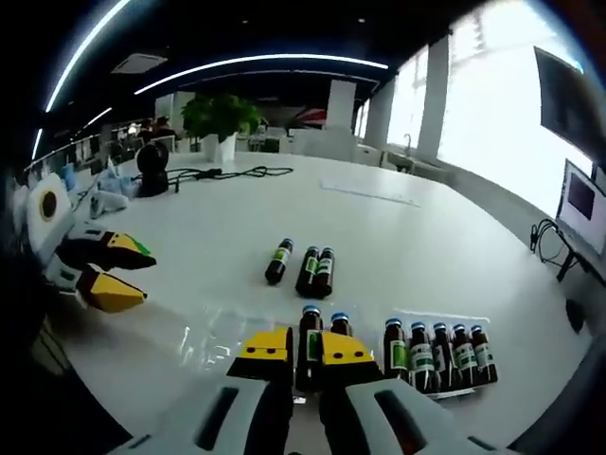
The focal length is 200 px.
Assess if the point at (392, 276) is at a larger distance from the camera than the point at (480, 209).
No
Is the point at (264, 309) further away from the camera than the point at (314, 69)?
No
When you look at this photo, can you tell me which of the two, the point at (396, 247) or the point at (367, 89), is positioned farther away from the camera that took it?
The point at (367, 89)
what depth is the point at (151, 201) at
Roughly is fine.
36 cm
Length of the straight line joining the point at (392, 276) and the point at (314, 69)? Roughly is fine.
550 cm
